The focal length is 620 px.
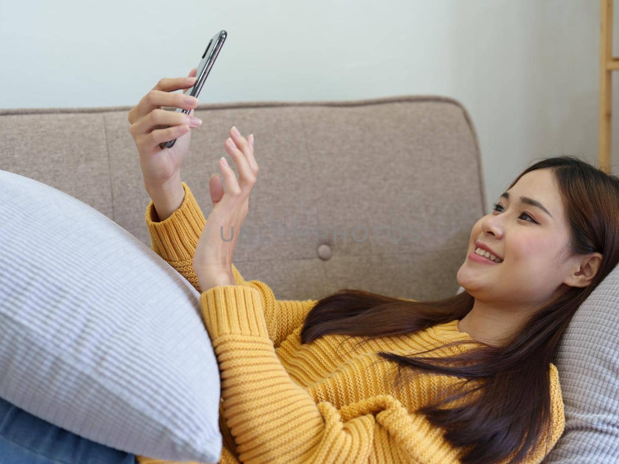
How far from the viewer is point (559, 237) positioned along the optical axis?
1.04m

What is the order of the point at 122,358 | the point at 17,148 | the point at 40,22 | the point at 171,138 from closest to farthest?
1. the point at 122,358
2. the point at 171,138
3. the point at 17,148
4. the point at 40,22

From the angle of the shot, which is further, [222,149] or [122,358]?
[222,149]

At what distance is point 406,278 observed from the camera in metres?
1.35

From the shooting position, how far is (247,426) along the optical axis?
773mm

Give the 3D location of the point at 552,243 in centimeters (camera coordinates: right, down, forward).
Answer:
(40, 2, 103)

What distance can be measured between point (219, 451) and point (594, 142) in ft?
5.22

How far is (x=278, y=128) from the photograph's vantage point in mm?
1321

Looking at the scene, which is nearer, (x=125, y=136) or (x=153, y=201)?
(x=153, y=201)

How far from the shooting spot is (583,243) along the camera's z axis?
41.1 inches

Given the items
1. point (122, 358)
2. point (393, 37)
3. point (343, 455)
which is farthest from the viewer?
point (393, 37)

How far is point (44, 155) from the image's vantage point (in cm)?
117

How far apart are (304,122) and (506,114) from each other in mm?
762

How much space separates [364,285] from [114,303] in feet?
2.39

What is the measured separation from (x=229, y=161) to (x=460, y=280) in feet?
1.78

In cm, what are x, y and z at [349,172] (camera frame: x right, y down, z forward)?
(9, -13, 134)

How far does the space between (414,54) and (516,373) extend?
105cm

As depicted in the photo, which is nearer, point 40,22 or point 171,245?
point 171,245

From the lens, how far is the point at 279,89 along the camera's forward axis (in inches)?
63.0

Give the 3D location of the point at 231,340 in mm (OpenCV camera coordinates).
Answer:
(-98, 137, 789)

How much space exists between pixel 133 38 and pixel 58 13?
16 cm

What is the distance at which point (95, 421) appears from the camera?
654 mm

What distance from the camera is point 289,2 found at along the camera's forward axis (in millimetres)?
1565
